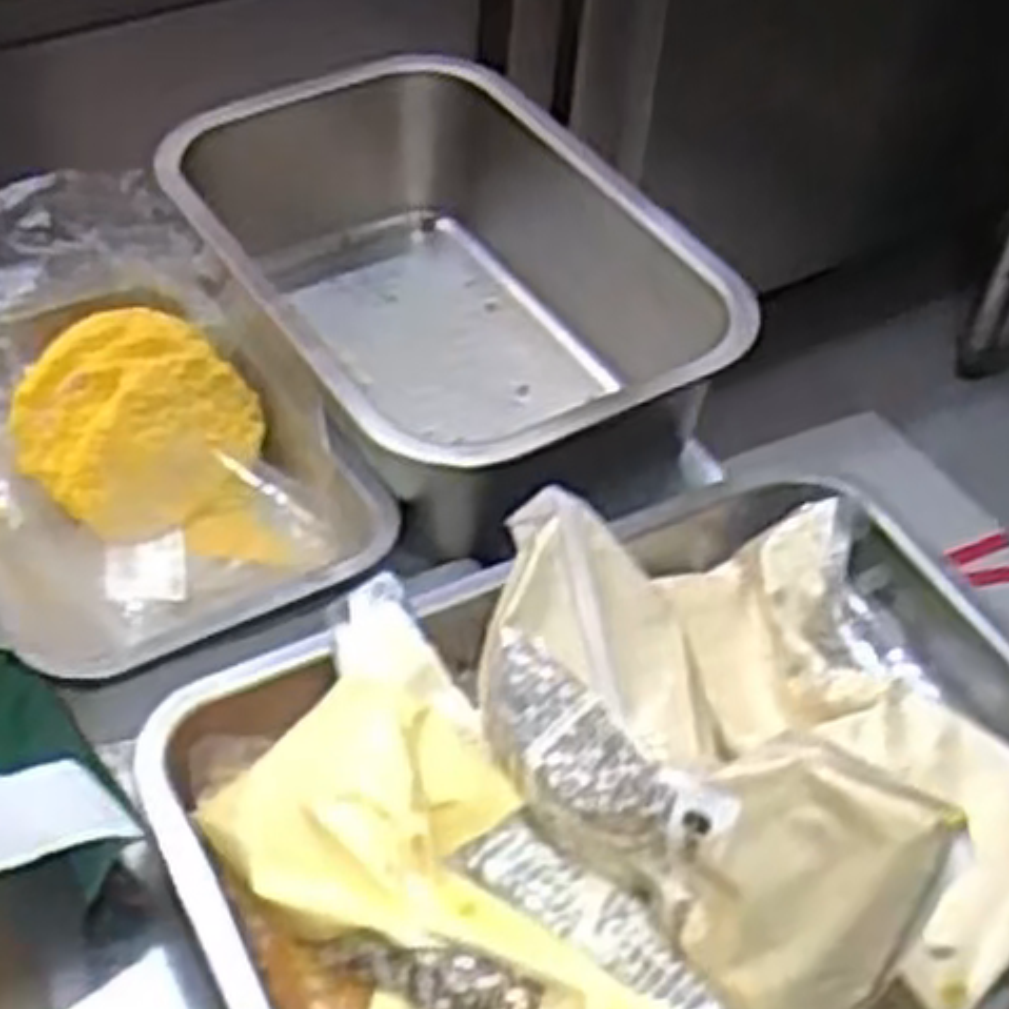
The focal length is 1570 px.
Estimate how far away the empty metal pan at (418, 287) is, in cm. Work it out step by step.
Endpoints: (156, 154), (756, 336)
Actual size: about 34.5 cm
Size in pixels = sqrt((756 - 156)^2 + (336 - 154)^2) = 627 px
Depth = focal length * actual size / size in pixels = 1570 * 34.5 / 627 = 86.4 cm
